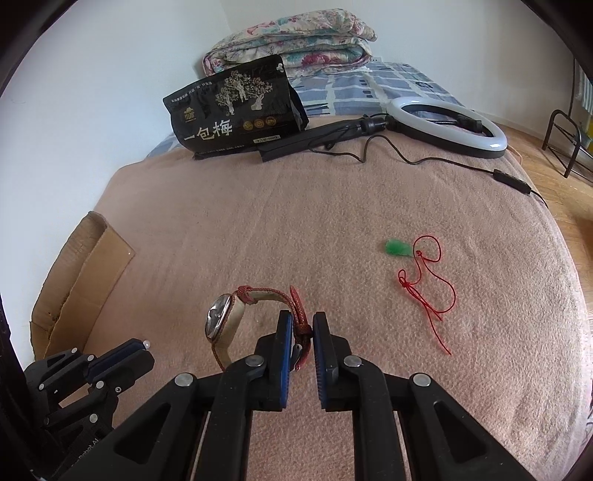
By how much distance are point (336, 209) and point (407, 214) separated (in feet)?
0.253

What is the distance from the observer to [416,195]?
229 millimetres

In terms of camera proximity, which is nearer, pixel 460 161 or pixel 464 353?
pixel 464 353

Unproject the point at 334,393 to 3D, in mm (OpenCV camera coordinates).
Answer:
(12, 47, 68)

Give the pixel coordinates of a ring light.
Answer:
(449, 126)

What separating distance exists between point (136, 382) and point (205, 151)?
392 mm

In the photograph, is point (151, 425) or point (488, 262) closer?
point (151, 425)

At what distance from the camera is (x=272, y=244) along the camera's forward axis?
0.228m

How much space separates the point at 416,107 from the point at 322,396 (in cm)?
55.0

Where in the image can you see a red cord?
[419,253]

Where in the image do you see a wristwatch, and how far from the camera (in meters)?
(222, 321), 0.120 meters

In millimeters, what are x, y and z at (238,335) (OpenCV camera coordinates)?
(-50, 66, 179)

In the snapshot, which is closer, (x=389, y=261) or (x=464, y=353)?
(x=464, y=353)

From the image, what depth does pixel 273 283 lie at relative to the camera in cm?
20.2

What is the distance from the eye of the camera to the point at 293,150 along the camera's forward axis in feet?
1.038

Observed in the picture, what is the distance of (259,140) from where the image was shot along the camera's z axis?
33.8 cm

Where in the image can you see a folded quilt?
(293,44)

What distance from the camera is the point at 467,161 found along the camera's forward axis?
250mm

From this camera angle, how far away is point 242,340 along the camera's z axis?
176 millimetres

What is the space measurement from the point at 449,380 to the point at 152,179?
575 mm

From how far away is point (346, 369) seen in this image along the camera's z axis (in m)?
0.076
